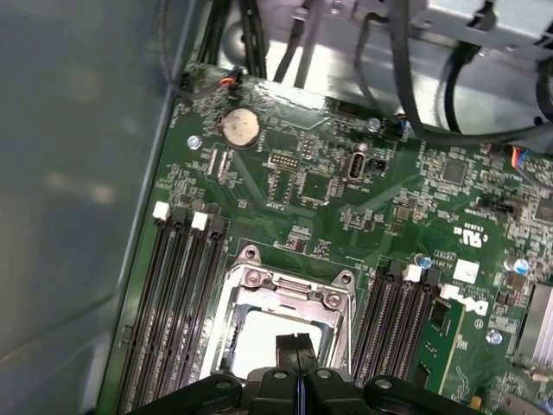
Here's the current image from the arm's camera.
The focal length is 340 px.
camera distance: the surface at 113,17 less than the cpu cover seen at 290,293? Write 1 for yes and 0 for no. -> 1
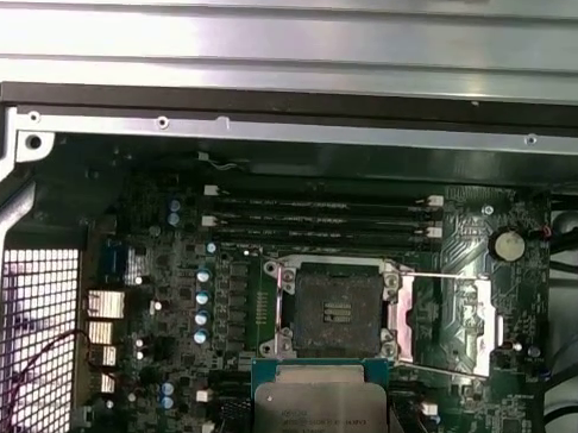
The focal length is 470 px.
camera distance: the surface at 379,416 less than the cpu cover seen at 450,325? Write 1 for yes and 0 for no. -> 1
